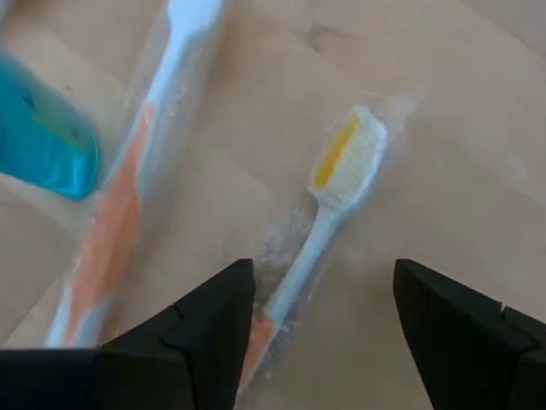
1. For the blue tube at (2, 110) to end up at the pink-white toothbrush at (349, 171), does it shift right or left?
right
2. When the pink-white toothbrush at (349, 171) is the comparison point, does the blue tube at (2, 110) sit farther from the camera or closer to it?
closer
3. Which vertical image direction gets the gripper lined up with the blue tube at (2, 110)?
up
